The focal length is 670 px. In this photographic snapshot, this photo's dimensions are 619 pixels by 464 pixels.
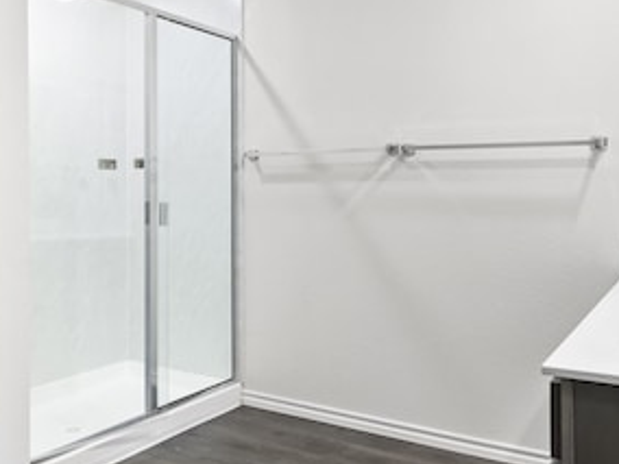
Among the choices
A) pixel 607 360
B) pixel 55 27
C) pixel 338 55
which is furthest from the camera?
pixel 338 55

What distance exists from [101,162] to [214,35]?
3.02 feet

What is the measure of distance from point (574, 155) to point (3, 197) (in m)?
2.06

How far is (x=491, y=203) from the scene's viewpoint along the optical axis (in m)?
2.80

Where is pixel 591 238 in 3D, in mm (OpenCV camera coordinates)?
(1068, 20, 2604)

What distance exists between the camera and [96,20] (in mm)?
2744

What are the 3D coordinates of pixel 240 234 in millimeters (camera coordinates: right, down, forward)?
(-362, 7, 3461)

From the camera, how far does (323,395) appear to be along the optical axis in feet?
10.7

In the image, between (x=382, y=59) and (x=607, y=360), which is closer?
(x=607, y=360)

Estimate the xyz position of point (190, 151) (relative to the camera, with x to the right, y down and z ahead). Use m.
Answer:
(-0.59, -0.40, 3.23)

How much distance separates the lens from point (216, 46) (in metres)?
3.31

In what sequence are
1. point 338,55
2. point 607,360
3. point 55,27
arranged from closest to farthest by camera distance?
point 607,360 → point 55,27 → point 338,55

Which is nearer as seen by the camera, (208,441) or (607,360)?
(607,360)

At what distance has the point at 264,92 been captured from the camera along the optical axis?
3.34 metres

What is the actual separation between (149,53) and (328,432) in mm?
1904

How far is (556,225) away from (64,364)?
209cm

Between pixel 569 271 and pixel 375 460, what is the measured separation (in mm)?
1087

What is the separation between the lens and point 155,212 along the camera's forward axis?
10.0ft

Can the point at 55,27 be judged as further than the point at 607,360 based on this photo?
Yes

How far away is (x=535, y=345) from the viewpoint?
9.00 feet

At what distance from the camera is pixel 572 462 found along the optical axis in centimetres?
132

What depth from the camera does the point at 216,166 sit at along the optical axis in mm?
3365

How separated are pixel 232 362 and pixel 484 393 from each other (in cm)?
130
